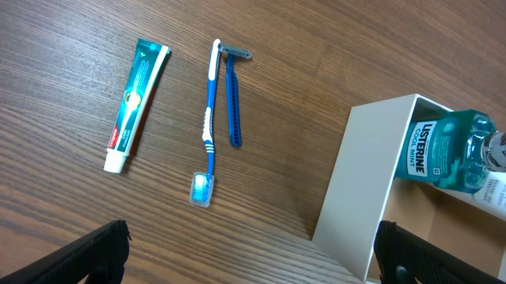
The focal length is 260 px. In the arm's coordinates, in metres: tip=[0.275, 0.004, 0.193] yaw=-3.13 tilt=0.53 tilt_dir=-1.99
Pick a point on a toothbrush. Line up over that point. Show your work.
Toothbrush: pixel (202, 181)
Going straight down, the gripper lands at: (210, 176)
Gap right in the picture ≈ -0.008 m
Gap up in the picture ≈ -0.005 m
Picture right, in the arm's axes = (cos(yaw), sin(yaw)) = (cos(-3.13), sin(-3.13)) = (-1.000, -0.012)
Picture up, in the arm's axes = (-sin(yaw), cos(yaw)) = (0.012, -1.000)
Move = gap right × picture right + gap up × picture up = -0.008 × (-1.000, -0.012) + (-0.005) × (0.012, -1.000) = (0.008, 0.005) m
New position = tip + move = (0.275, 0.004) + (0.008, 0.005) = (0.283, 0.009) m
Distance to move = √(0.008² + 0.005²) = 0.009 m
Already lined up (within 0.02 m)? 0.009 < 0.02, so yes
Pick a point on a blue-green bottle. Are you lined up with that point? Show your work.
Blue-green bottle: pixel (451, 156)
Going straight down, the gripper lands at: (210, 176)
Gap right in the picture ≈ 0.201 m
Gap up in the picture ≈ 0.026 m
Picture right, in the arm's axes = (cos(yaw), sin(yaw)) = (cos(-3.13), sin(-3.13)) = (-1.000, -0.012)
Picture up, in the arm's axes = (-sin(yaw), cos(yaw)) = (0.012, -1.000)
Move = gap right × picture right + gap up × picture up = 0.201 × (-1.000, -0.012) + 0.026 × (0.012, -1.000) = (-0.201, -0.028) m
New position = tip + move = (0.275, 0.004) + (-0.201, -0.028) = (0.074, -0.024) m
Distance to move = √((-0.201)² + (-0.028)²) = 0.203 m
Lined up (within 0.02 m)? 0.203 ≥ 0.02, so no
